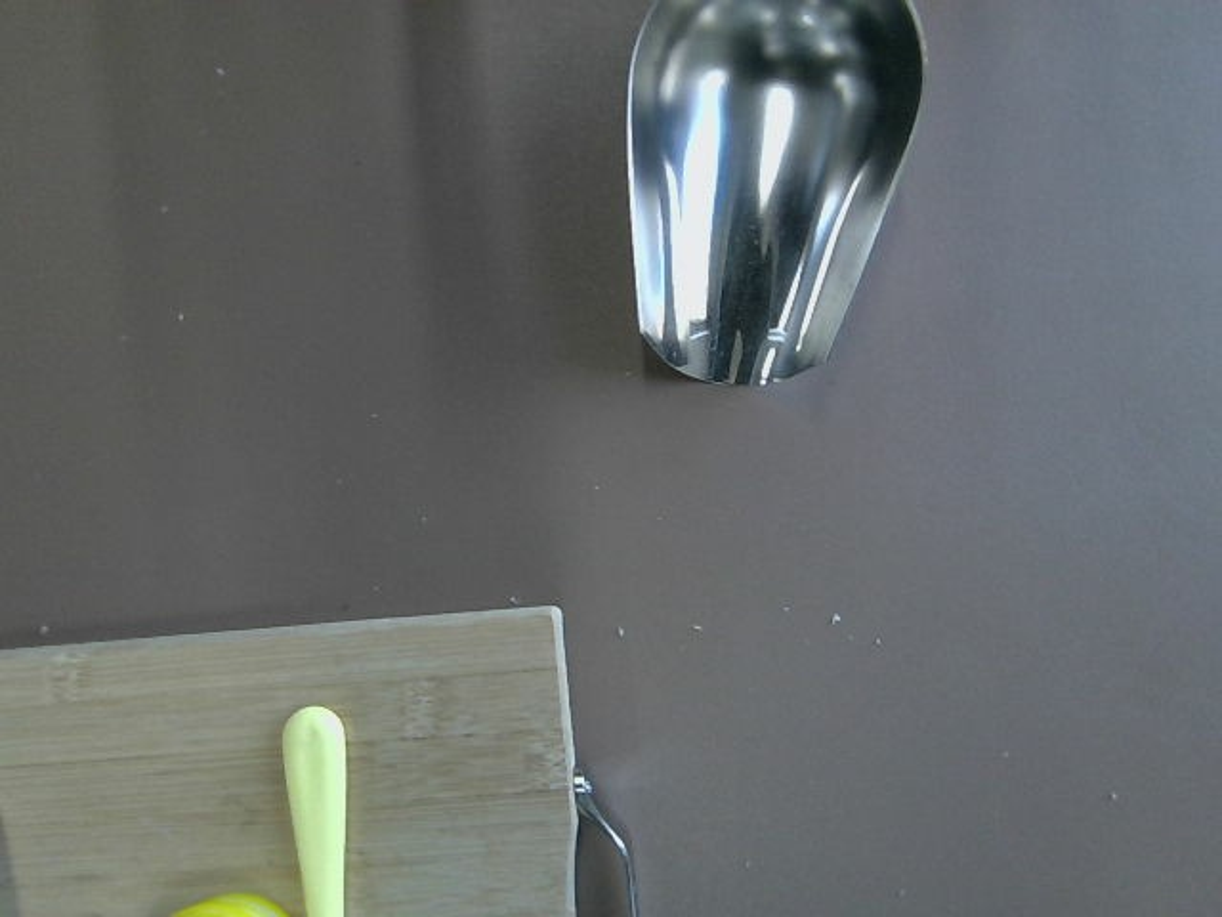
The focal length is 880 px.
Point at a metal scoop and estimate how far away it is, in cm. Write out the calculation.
Pixel: (770, 106)
Edge pixels: (632, 191), (892, 191)
Span in pixels = 892 - 632 = 260 px
Real span ≈ 8.8 cm
Distance = focal length · real span / span in pixels = 880 · 8.8 / 260 = 29.8 cm
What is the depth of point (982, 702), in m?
0.33
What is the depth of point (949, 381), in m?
0.33
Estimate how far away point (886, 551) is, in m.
0.33
